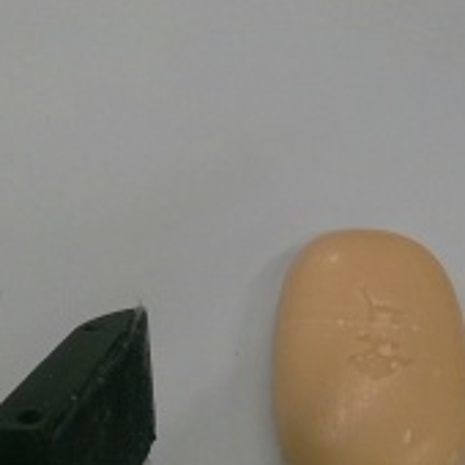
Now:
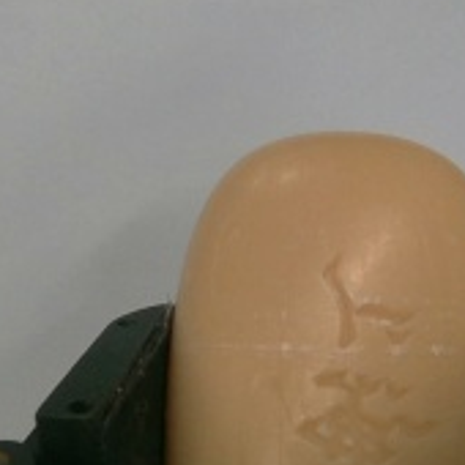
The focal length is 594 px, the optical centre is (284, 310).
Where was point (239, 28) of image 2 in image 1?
[291, 117]
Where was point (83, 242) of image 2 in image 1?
[169, 260]
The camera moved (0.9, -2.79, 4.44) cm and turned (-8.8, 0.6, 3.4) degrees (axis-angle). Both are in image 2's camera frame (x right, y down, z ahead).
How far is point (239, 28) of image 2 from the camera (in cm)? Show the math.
Match in image 1: (291, 117)
Lens distortion: small
Corrected for the turn = (291, 117) rotated by (8.8, -0.6, -3.4) degrees = (270, 10)
Disparity in x = 270 - 239 = 31 px
Pixels from centre = 270 - 284 = -14 px
Depth = (focal length * move right - pixels from centre * move ahead) / disparity = (594 * 0.9 - (-14) * 4.44) / 31 = (534.6 - (-62.16)) / 31 = 596.76 / 31 = 19.3 cm
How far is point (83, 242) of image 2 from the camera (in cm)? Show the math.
Match in image 1: (169, 260)
Lens distortion: small
Corrected for the turn = (169, 260) rotated by (8.8, -0.6, -3.4) degrees = (154, 173)
Disparity in x = 154 - 83 = 71 px
Pixels from centre = 154 - 284 = -130 px
Depth = (focal length * move right - pixels from centre * move ahead) / disparity = (594 * 0.9 - (-130) * 4.44) / 71 = (534.6 - (-577.2)) / 71 = 1111.8 / 71 = 15.7 cm
